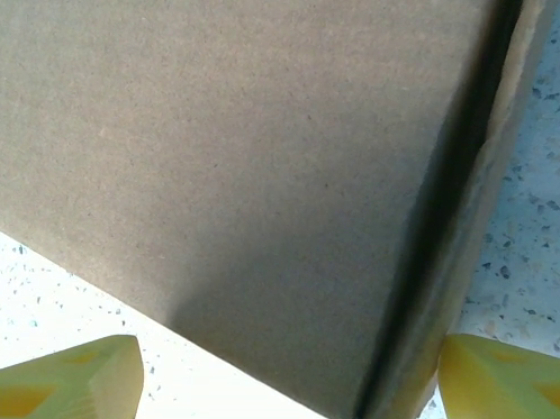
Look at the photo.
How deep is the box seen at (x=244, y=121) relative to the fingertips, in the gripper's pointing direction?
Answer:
Around 2.5 centimeters to go.
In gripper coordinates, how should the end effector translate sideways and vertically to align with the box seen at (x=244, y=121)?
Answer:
It's 1.0 centimeters to the left and 4.4 centimeters up.
